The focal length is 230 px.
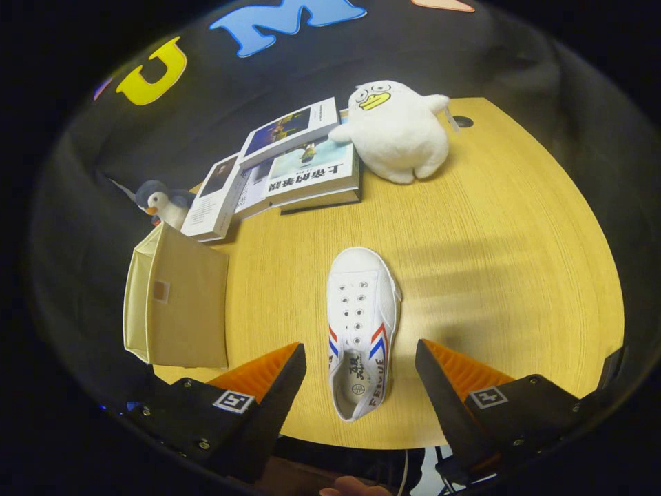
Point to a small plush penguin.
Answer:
(162, 202)

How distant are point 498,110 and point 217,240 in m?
0.80

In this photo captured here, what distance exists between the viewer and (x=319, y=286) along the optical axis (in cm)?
34.0

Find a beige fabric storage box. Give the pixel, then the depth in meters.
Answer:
(177, 306), 0.306 meters

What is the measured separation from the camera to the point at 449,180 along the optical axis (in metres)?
0.32

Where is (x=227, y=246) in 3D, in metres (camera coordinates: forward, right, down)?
(0.488, -0.240, -0.005)

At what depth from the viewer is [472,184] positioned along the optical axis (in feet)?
0.98

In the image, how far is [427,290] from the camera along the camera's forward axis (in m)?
0.27

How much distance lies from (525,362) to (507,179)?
0.32m

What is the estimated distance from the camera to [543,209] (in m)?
0.23

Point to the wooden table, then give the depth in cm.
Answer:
(498, 262), 23.6 cm

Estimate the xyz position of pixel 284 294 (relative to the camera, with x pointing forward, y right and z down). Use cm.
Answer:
(36.2, -7.7, 8.7)

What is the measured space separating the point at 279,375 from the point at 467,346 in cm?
23.2

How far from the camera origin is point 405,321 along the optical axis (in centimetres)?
26.3

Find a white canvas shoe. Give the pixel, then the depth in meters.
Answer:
(361, 329), 0.230 meters

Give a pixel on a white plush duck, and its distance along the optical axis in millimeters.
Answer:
(394, 131), 263 millimeters

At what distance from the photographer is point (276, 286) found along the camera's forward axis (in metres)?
0.38

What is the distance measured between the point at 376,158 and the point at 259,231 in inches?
11.14

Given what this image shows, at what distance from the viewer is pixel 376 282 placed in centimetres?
25.3

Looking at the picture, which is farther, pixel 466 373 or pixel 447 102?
pixel 447 102

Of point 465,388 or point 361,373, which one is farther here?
point 361,373

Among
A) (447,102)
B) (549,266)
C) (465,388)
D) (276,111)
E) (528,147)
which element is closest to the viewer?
(465,388)
